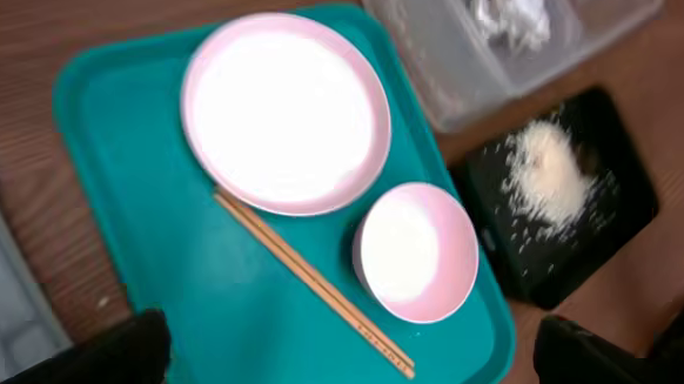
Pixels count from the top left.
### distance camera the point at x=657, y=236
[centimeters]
53.0 cm

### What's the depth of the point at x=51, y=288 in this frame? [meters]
0.272 m

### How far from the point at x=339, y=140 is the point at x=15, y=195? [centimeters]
25.2 cm

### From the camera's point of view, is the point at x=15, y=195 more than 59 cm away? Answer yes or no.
no

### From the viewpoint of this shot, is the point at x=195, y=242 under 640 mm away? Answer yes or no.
yes

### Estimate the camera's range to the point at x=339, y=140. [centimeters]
36.8 cm

